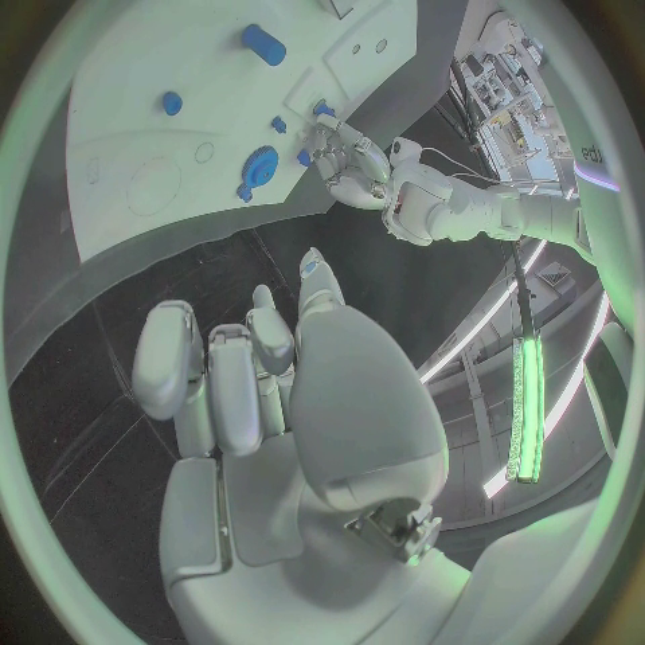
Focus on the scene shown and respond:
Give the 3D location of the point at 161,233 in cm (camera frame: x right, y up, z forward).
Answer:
(-20.6, 9.5, 17.7)

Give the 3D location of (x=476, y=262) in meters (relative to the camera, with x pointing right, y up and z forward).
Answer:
(1.095, 0.327, 0.927)

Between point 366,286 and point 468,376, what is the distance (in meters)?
2.127

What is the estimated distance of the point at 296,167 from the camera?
312 mm

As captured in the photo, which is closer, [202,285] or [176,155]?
[176,155]

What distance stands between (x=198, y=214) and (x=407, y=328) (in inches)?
47.46

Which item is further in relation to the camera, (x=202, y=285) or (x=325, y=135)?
(x=202, y=285)

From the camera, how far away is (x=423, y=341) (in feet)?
3.715

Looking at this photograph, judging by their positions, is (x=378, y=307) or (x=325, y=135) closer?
(x=325, y=135)

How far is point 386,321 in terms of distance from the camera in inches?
43.88

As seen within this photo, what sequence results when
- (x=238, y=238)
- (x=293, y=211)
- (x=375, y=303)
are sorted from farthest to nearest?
(x=375, y=303) > (x=238, y=238) > (x=293, y=211)

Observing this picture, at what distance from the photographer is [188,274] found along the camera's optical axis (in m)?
0.678

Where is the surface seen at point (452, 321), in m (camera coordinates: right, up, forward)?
(0.960, 0.003, 1.071)

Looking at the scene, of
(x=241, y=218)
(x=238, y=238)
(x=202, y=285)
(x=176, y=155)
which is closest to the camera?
(x=176, y=155)

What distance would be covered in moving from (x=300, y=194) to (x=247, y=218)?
0.550 ft

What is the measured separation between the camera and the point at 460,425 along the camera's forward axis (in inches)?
79.64

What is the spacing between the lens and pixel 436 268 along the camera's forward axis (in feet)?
3.188

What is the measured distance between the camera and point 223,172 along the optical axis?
0.190 meters

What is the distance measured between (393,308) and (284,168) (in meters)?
0.979

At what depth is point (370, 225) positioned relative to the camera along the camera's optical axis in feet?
2.972

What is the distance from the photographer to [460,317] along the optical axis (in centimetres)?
105.3

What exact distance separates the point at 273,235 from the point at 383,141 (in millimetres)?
694

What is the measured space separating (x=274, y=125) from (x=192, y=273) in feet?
2.362
